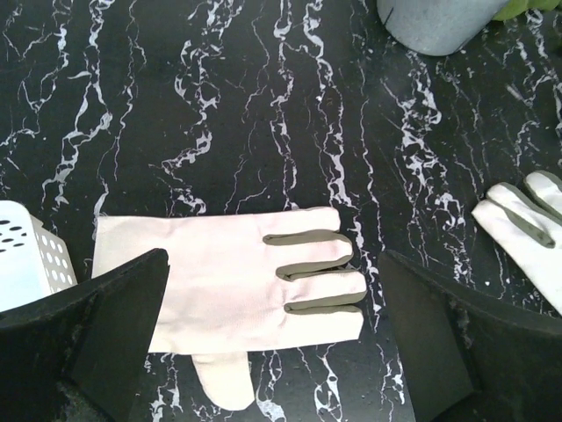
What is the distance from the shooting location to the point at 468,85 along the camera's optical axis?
0.455 m

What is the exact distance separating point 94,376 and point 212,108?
34.1 cm

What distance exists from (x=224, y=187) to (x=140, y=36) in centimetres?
21.4

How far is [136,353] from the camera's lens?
0.117 m

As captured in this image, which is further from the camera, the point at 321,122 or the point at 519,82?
the point at 519,82

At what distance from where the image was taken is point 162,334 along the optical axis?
29.5 centimetres

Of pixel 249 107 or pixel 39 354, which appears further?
pixel 249 107

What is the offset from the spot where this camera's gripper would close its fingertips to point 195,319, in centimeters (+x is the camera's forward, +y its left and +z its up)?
(15.6, 6.9, -7.5)

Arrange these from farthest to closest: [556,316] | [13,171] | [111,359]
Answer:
1. [556,316]
2. [13,171]
3. [111,359]

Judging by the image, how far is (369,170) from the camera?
0.396 m

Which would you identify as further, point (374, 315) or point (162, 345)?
point (374, 315)

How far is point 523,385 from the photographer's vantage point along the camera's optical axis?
0.063m

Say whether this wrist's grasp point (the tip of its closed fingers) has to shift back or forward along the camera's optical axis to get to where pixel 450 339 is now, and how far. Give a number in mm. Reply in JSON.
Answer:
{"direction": "back", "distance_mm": 61}

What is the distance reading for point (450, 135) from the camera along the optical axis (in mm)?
427

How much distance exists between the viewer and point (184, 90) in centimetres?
39.1

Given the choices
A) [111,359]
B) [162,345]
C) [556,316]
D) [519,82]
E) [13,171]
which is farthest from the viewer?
[519,82]

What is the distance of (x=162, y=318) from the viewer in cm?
30.1

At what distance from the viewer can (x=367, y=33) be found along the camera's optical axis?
0.455 m

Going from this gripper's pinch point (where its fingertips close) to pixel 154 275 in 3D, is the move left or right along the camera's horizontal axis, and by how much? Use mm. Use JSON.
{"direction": "left", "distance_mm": 46}

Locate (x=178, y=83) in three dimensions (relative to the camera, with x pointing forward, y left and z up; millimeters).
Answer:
(392, 109, 149)

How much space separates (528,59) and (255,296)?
51.0 cm

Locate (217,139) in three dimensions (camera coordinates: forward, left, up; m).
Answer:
(0.380, 0.063, 0.082)

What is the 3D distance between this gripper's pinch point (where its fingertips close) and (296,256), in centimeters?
19.6

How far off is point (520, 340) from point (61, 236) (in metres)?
0.363

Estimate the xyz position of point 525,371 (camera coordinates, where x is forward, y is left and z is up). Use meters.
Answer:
(0.062, -0.046, -0.029)

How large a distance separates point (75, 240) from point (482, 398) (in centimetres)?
34.7

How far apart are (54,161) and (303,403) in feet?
1.118
